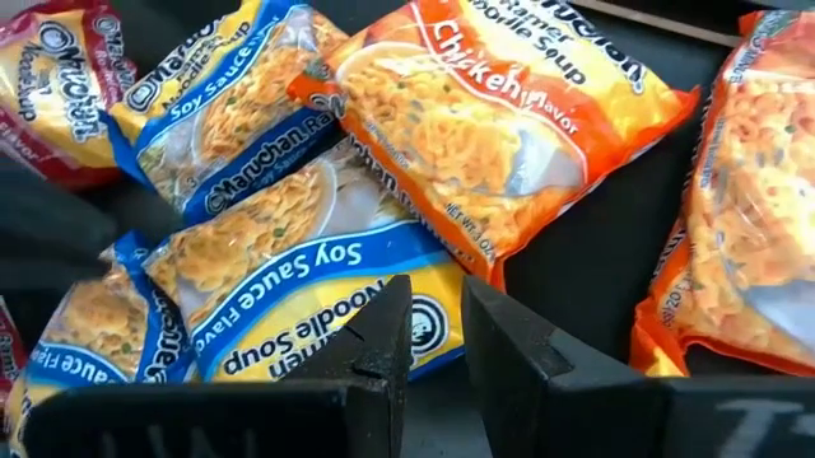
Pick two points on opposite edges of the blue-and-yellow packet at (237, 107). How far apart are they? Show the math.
Actual span ~ 12.9 cm
Opposite edges: (149, 185), (331, 24)
Apparent span = sqrt((331 - 149)**2 + (185 - 24)**2) = 243 px
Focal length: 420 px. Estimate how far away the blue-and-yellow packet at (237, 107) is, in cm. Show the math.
Distance = focal length * actual span / apparent span = 420 * 12.9 / 243 = 22.3 cm
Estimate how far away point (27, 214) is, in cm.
12.7
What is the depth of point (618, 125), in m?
0.158
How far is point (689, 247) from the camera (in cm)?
14.5
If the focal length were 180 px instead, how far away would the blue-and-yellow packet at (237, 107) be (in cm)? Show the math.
Distance = focal length * actual span / apparent span = 180 * 12.9 / 243 = 9.6 cm
